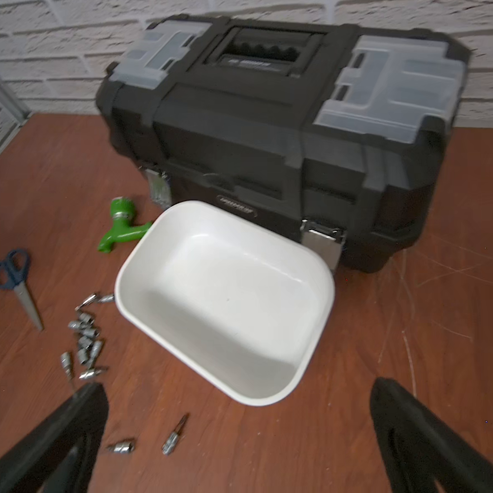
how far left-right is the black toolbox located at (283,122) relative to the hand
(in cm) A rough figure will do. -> About 4 cm to the right, I think.
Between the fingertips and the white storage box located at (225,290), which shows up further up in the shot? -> The white storage box located at (225,290) is further up in the shot.
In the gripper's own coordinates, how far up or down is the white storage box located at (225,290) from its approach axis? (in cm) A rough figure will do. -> The up/down offset of the white storage box located at (225,290) from the tool axis, in the end effector's frame, is 14 cm down.
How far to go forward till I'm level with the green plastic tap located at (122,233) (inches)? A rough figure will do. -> Something like 13 in.
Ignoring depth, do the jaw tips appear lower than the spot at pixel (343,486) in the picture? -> No.
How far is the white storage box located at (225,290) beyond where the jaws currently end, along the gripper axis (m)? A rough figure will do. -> Around 0.24 m forward.
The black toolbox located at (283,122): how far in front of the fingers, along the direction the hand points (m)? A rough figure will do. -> 0.21 m from the fingertips.
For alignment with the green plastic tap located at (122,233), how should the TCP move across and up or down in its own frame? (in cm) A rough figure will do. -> It's 19 cm to the left and 10 cm down.
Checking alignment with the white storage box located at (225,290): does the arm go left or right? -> I'm going with left.
